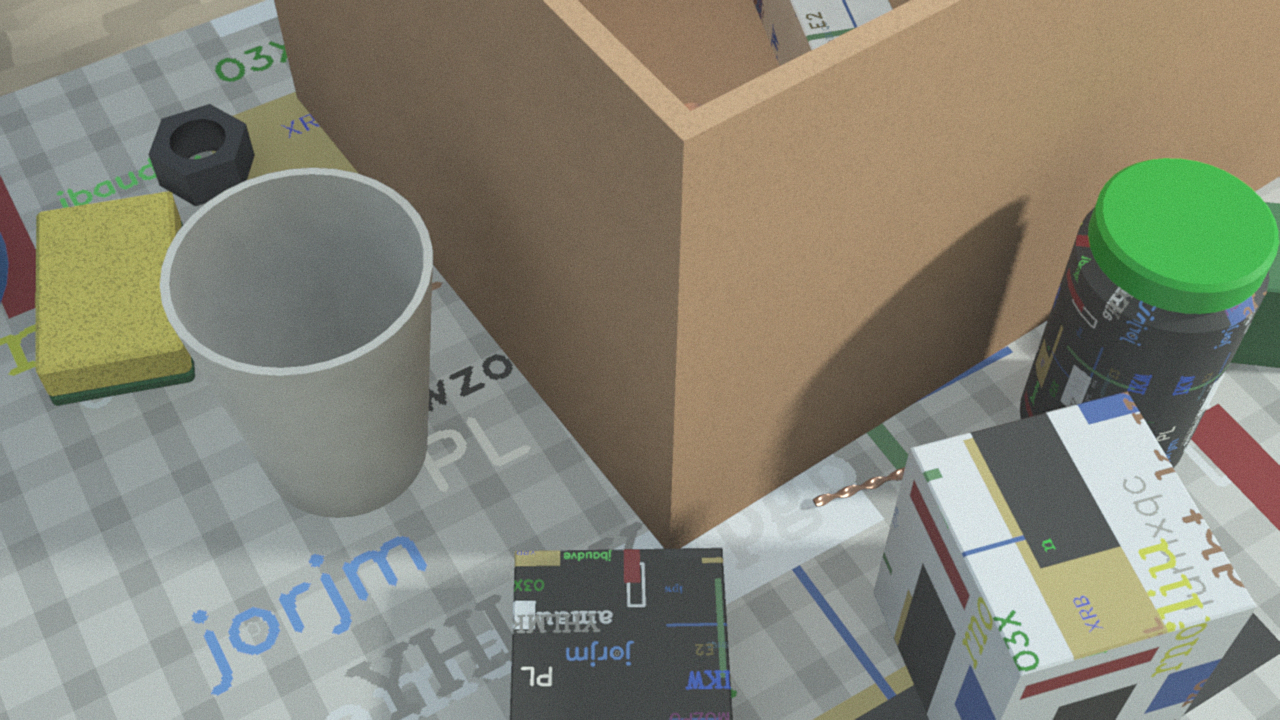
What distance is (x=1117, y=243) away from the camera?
51.5 cm

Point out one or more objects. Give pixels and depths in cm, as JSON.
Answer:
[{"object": "jar", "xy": [1156, 296], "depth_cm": 51.2}, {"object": "box", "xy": [1056, 573], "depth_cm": 47.1}]

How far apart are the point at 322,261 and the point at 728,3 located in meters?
0.285

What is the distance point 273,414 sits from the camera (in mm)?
523

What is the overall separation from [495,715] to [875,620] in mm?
142

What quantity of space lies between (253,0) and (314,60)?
124.9 centimetres

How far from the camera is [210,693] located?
553 millimetres

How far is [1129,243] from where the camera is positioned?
20.28 inches

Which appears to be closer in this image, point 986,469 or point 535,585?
point 986,469

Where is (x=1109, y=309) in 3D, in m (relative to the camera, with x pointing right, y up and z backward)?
(0.159, 0.017, -0.527)

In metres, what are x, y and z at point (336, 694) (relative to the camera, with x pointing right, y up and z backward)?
(-0.108, -0.119, -0.553)

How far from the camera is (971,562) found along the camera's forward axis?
473 mm

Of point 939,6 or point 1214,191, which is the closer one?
point 939,6

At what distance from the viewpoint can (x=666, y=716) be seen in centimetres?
51.9

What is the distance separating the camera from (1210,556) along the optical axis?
18.68 inches

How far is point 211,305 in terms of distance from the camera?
55.7 cm

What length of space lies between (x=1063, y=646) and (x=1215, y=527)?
0.169m
